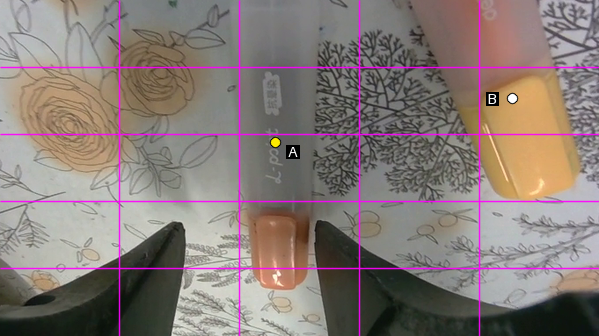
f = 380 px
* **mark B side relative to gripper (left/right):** Right
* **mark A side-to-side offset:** Right by 8mm
